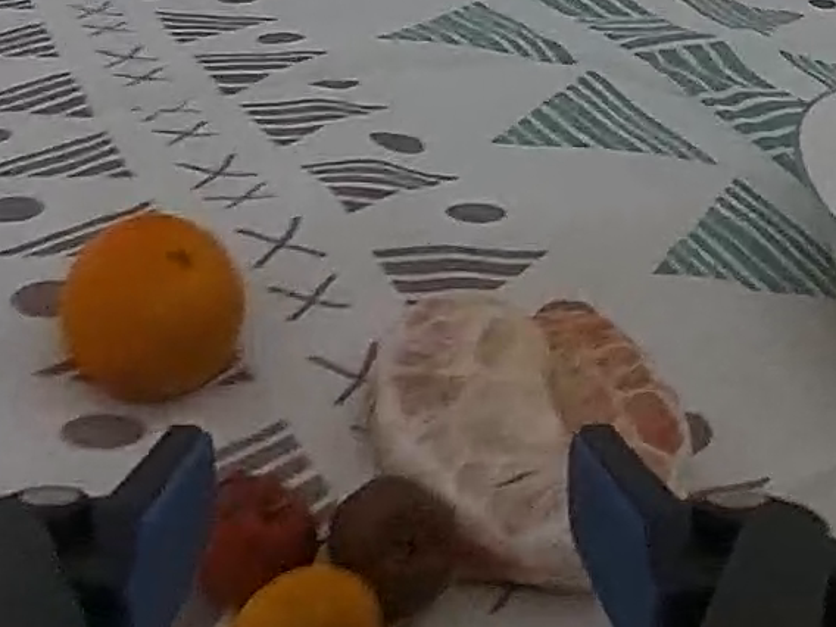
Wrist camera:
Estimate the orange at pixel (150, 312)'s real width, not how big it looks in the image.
41 mm

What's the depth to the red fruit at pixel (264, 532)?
187 mm

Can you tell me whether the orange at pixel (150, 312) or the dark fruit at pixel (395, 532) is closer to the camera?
the dark fruit

